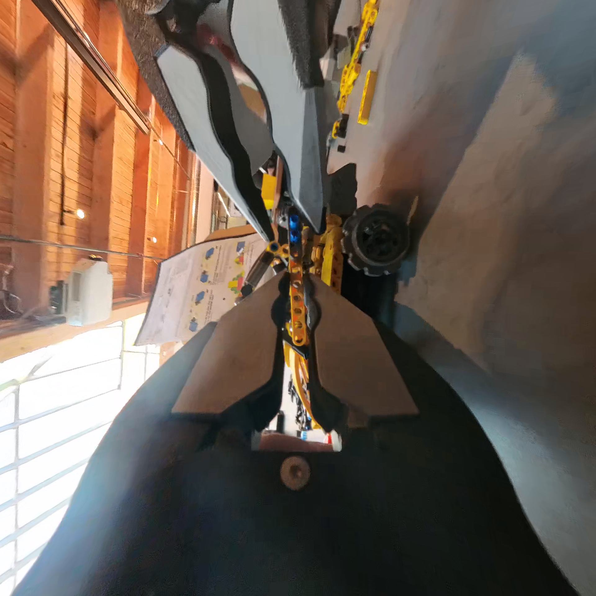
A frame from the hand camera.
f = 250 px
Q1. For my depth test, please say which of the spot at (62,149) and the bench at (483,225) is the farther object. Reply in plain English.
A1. The spot at (62,149), by depth.

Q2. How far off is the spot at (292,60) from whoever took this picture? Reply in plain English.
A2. 97mm, roughly.

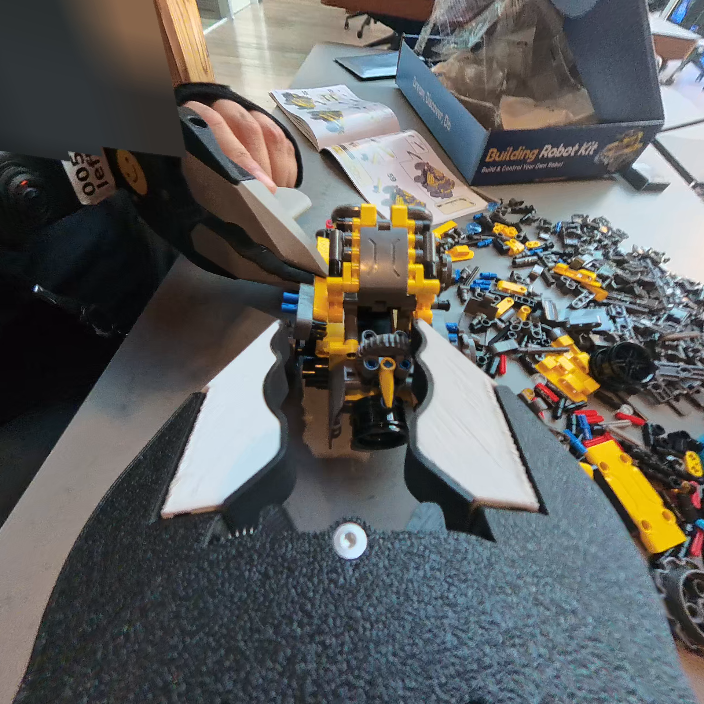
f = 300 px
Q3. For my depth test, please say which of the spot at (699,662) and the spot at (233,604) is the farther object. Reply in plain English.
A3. The spot at (699,662), by depth.

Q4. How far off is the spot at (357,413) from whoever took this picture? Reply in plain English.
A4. 151mm, roughly.

